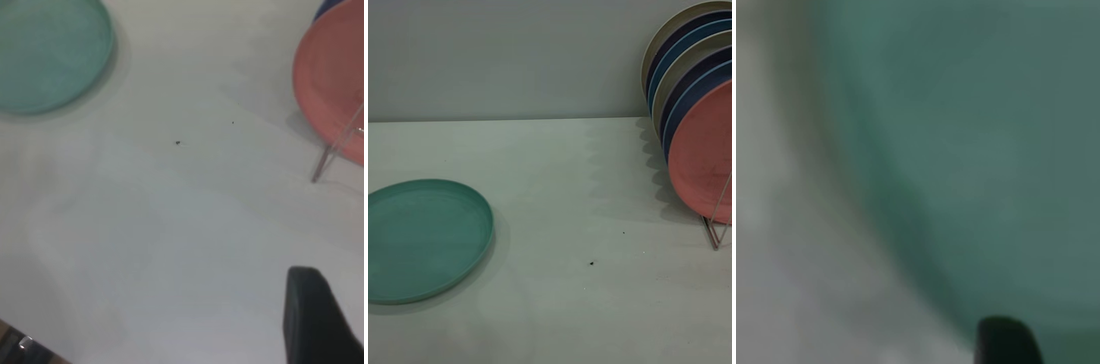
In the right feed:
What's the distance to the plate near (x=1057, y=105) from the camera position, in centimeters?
23.3 centimeters
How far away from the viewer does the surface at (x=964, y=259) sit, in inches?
8.8 inches
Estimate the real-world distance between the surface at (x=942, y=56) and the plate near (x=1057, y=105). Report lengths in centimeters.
3.8 centimeters
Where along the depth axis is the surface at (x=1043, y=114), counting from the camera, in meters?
0.231 meters
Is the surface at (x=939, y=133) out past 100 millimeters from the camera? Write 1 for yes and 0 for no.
1
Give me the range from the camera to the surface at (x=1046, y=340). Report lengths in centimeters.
23.9 centimeters
